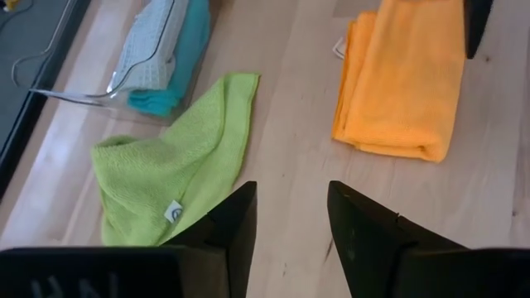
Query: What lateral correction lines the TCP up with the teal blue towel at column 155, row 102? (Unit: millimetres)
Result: left by 146 mm
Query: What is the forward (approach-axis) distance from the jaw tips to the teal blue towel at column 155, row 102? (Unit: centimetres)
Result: approx. 22.7 cm
